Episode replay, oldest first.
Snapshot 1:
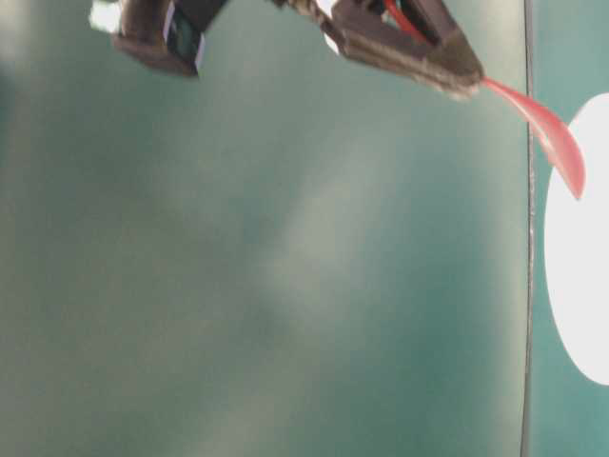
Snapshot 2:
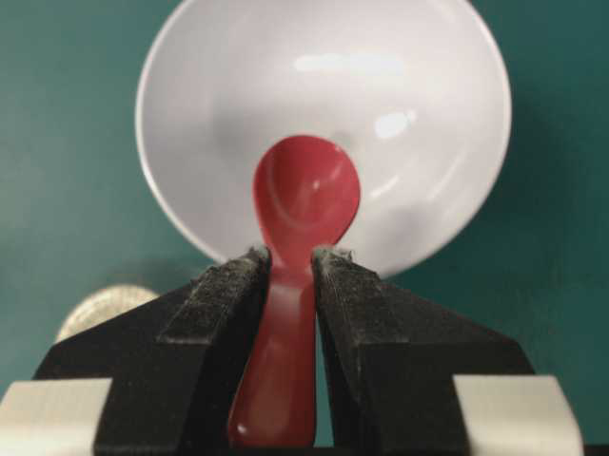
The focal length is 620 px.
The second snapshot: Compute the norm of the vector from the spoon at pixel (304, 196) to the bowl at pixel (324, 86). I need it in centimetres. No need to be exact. 15 cm
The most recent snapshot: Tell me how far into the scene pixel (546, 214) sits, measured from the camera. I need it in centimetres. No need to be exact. 30 cm
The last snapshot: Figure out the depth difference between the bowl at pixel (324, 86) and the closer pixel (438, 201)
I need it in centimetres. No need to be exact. 5 cm
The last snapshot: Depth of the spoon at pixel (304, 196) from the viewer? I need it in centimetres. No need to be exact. 18 cm
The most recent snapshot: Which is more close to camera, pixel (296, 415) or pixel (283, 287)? Pixel (296, 415)
